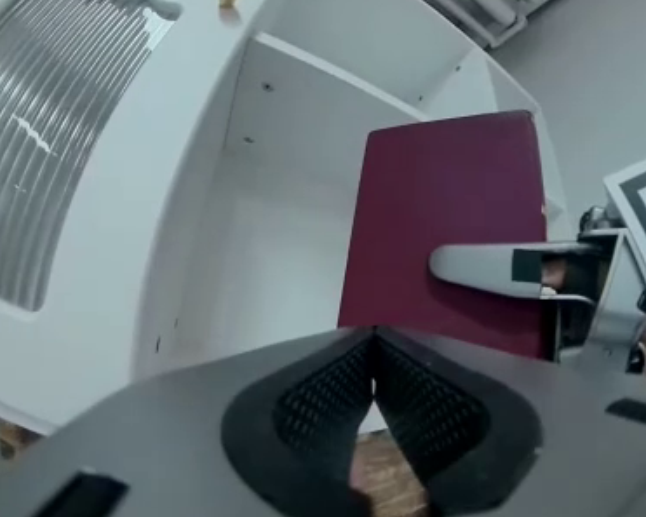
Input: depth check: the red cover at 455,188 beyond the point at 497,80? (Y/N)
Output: N
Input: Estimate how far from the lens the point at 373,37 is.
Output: Roughly 40.8 centimetres from the viewpoint.
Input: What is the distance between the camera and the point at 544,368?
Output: Maybe 6.4 centimetres.
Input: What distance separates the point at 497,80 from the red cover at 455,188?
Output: The distance is about 52.3 centimetres.
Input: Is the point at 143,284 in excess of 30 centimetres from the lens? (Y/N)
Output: N
